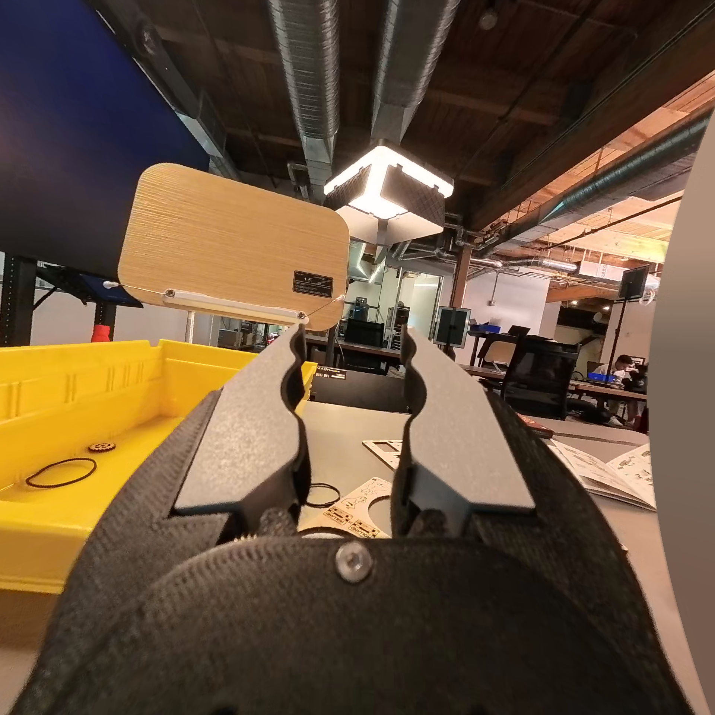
depth of the point at (22, 332)
=> 1.1 m
which is nearer, the point at (230, 235) or the point at (485, 215)
=> The point at (230, 235)
So how far away from us is the point at (657, 65) in this picture?
=> 2.1 m
How far away does the point at (488, 130) sit from the point where this was shot?
=> 3.6 m
How far off is the point at (473, 27) from whoever took this picture?
=> 2.5 m
Depth estimate for the point at (384, 59), please.
=> 2.2 m
